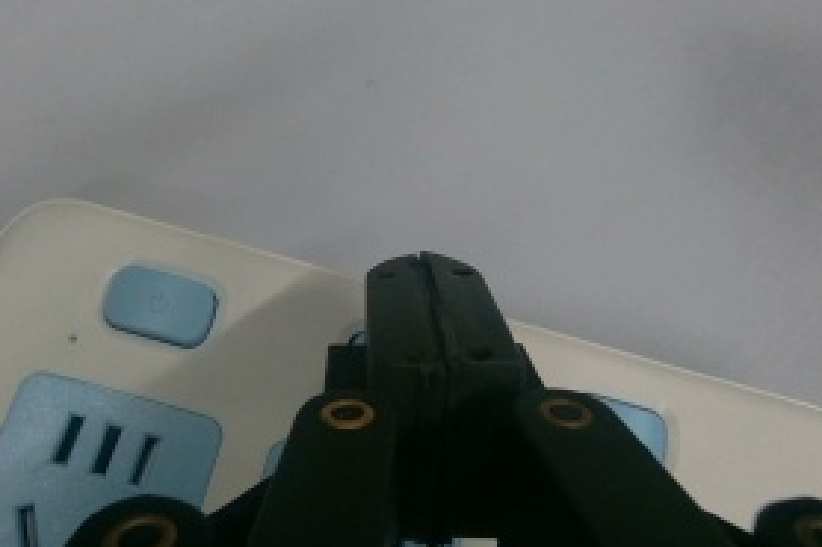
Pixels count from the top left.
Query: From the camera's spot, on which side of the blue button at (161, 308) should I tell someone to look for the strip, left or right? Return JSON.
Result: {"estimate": "left"}
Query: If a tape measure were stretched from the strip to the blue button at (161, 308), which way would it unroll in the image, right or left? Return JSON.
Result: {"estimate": "right"}
